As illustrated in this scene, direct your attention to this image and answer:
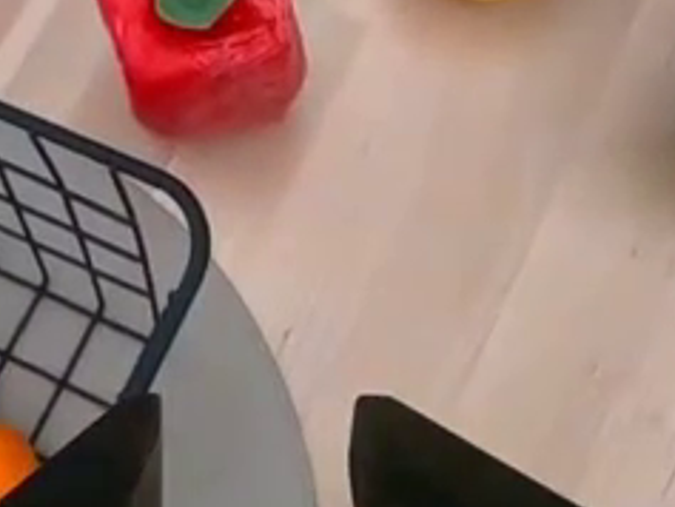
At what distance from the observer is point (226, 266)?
36.0 centimetres

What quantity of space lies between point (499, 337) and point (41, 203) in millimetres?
187

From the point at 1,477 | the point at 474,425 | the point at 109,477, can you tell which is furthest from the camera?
the point at 474,425

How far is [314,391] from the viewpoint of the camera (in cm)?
34.5

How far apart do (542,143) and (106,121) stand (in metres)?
0.175

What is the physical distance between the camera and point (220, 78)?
1.042 ft

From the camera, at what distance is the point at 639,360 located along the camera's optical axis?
0.353 metres

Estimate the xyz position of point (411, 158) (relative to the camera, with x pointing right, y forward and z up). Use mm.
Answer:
(27, 378, 38)

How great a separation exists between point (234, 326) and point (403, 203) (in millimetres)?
82

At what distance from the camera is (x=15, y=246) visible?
36.1 cm

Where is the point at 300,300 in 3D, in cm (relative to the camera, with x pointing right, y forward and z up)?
(-1.5, 35.7, -1.8)

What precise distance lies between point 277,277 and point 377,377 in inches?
2.11

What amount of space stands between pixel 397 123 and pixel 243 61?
8.9cm

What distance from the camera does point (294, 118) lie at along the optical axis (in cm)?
38.3

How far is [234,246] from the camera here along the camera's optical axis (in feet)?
1.192

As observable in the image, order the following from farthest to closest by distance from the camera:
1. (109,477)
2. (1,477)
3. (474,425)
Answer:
(474,425) > (1,477) > (109,477)

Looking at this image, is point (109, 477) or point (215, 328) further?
point (215, 328)

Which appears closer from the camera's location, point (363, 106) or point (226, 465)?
point (226, 465)

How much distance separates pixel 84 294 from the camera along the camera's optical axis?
35.4 centimetres

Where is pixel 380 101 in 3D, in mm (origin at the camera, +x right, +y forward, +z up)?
(15, 387, 62)

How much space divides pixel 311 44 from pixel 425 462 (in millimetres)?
325

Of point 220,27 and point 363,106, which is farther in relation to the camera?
point 363,106

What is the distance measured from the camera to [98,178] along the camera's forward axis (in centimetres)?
37.0
